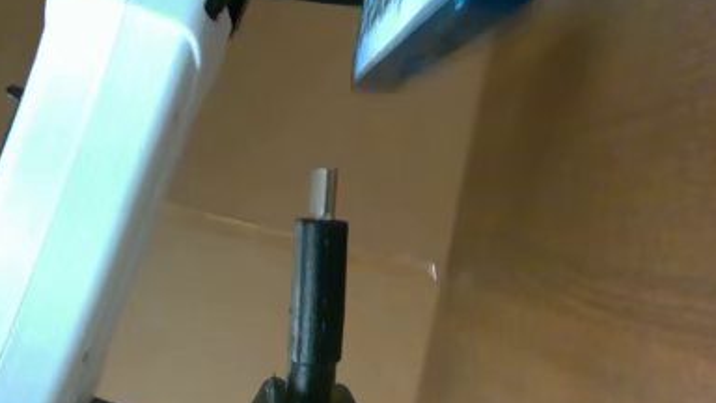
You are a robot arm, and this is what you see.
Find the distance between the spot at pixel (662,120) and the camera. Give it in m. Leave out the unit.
0.451

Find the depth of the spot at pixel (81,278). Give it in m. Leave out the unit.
0.199

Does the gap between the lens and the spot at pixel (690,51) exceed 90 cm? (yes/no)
No.

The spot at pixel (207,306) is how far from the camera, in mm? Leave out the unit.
802

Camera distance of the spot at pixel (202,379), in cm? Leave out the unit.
79.4

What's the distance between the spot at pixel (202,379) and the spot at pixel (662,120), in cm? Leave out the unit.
62.2

